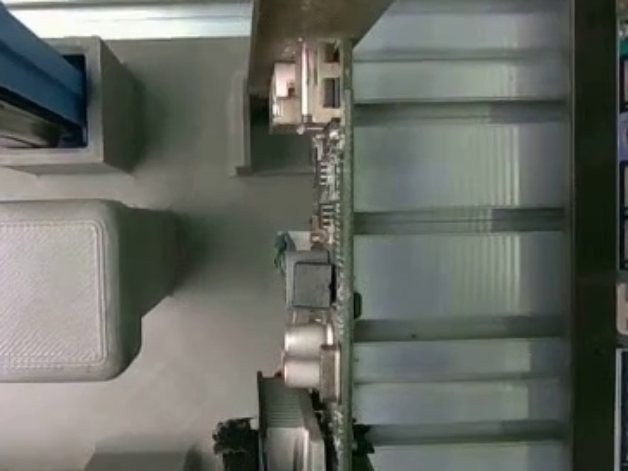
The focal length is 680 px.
How far does the camera sit from point (x=271, y=435), in cm? A rough figure will do. Spell it out. thirteen centimetres
How far away from the viewer does point (x=233, y=147) sit, in cm? A rough figure will do. Spell it out. twenty-one centimetres
Depth reading at point (x=625, y=66), in cm? A rough figure will do. Spell it out. twenty-four centimetres
